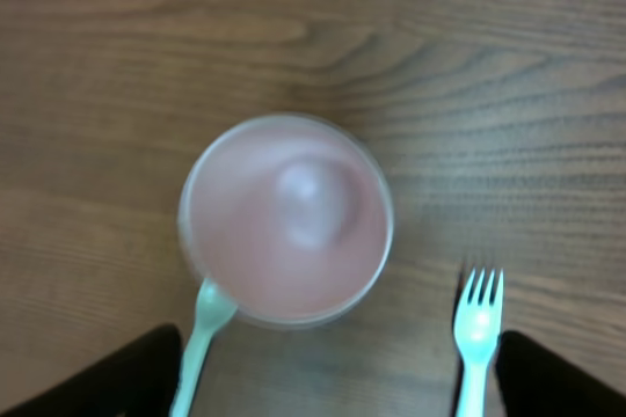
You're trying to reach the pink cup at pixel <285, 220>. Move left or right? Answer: left
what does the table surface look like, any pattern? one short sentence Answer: It has a brown wood grain with darker wavy lines.
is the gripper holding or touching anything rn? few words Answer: Nothing clearly held
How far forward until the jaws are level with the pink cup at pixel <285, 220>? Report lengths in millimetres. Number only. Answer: 112
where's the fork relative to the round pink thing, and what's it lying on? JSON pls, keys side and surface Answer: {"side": "right of the round pink thing, lower down in the view", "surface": "wooden table"}
